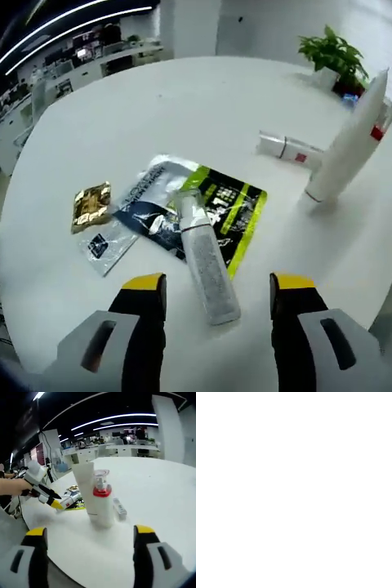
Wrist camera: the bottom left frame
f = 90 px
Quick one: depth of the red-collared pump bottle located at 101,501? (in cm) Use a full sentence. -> The red-collared pump bottle located at 101,501 sits 18.6cm from the camera.
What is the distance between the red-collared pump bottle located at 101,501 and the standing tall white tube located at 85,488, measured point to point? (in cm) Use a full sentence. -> In the real scene, the red-collared pump bottle located at 101,501 and the standing tall white tube located at 85,488 are separated by 5.8cm, point to point.
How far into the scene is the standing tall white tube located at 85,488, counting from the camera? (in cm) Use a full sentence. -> In camera coordinates, the standing tall white tube located at 85,488 has a depth of 21.8cm.
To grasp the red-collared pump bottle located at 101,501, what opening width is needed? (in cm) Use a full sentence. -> From the image, the width of the red-collared pump bottle located at 101,501 is estimated at 4.2cm.
